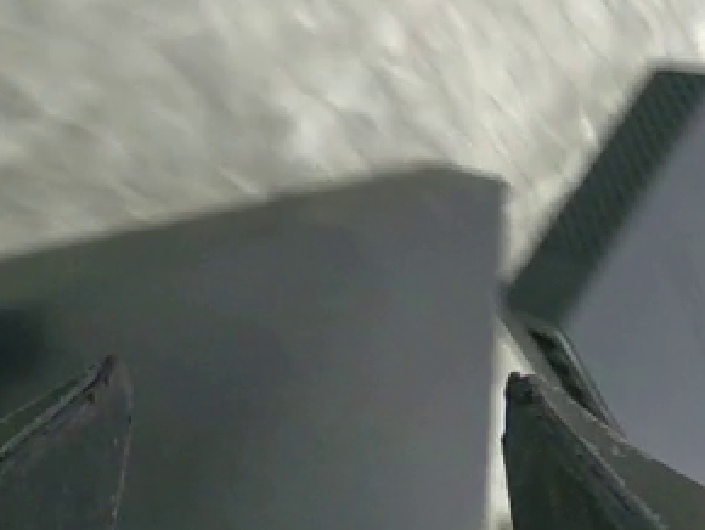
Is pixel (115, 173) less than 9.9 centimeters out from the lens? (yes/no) no
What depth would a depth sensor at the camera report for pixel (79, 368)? approximately 15.9 centimeters
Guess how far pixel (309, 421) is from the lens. approximately 20.1 centimeters
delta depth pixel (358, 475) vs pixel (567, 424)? approximately 9.7 centimeters
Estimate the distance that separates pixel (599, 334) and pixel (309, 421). approximately 11.0 centimeters
